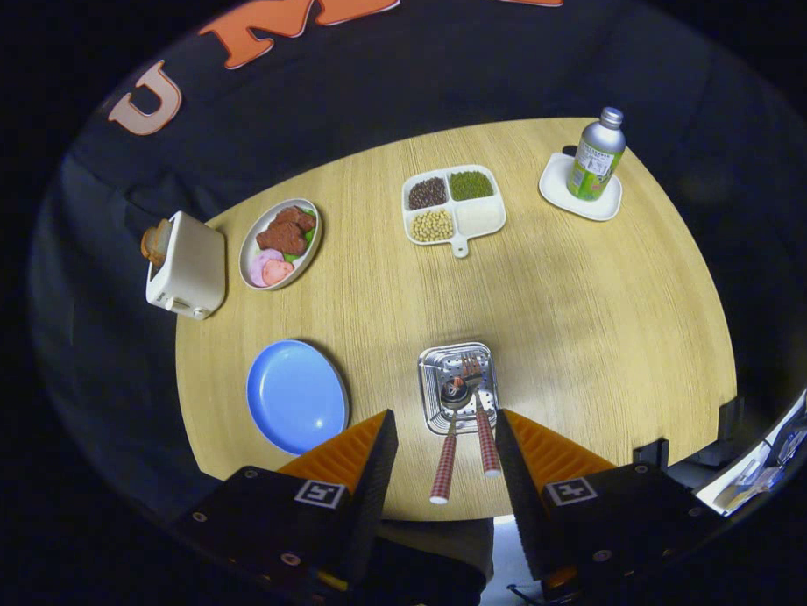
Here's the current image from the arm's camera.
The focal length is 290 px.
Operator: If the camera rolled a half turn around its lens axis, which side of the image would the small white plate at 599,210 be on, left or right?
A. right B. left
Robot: B.
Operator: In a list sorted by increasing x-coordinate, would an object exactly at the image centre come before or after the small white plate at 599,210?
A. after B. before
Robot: B.
